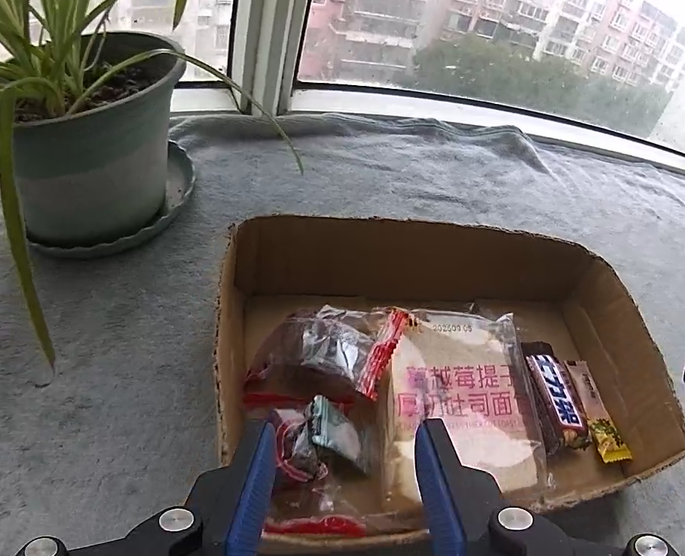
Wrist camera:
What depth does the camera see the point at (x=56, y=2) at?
Roughly 18.2 cm.
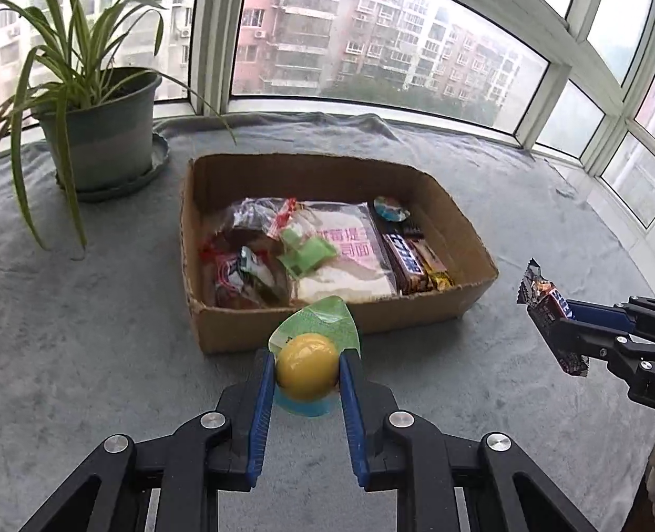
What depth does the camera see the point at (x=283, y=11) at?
Roughly 39.3 cm.
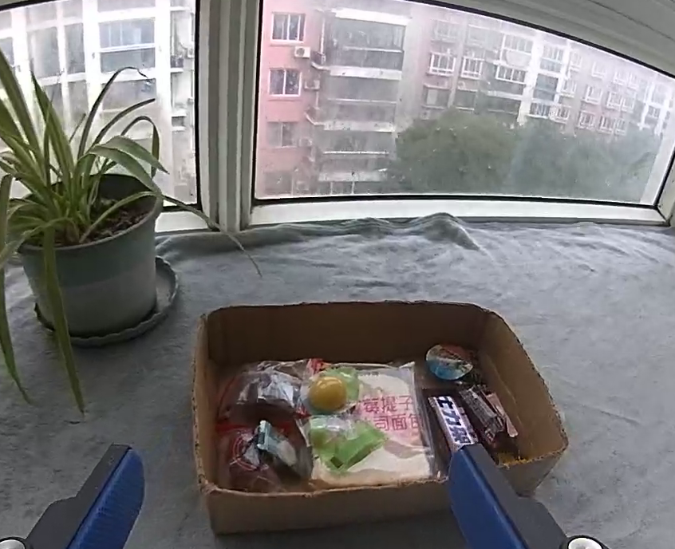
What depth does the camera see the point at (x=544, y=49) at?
Roughly 62.7 cm.
